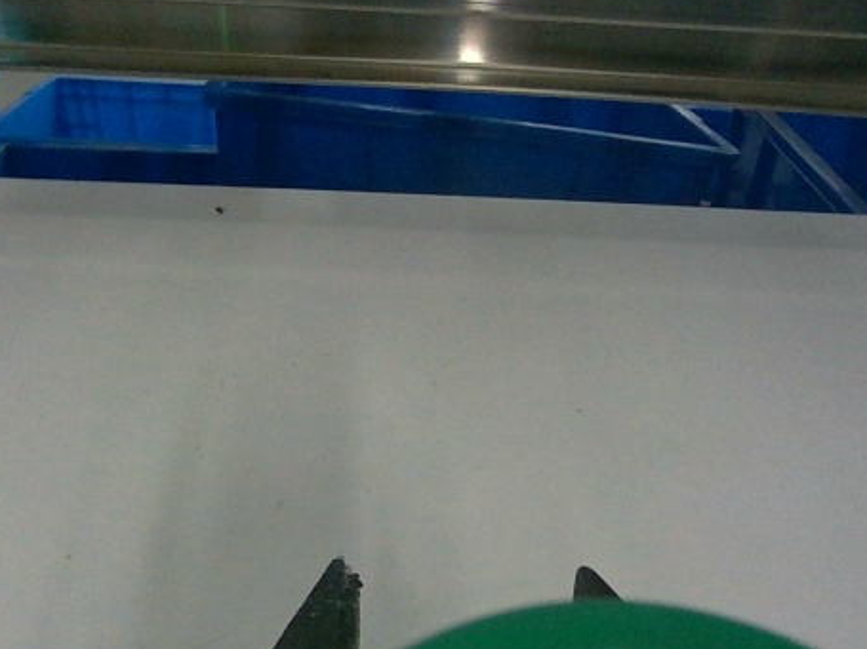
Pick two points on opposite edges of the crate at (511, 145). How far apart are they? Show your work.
Real size ≈ 47.9 cm
Edge pixels: (218, 133), (736, 155)
Size in pixels = sqrt((736 - 218)^2 + (155 - 133)^2) = 518 px
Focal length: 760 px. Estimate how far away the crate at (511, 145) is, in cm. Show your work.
Distance = focal length * real size / size in pixels = 760 * 47.9 / 518 = 70.3 cm
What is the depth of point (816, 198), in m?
0.692
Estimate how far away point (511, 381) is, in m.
0.342
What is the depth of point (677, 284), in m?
0.397
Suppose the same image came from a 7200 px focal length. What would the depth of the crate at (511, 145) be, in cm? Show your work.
Distance = focal length * real size / size in pixels = 7200 * 47.9 / 518 = 665.8 cm
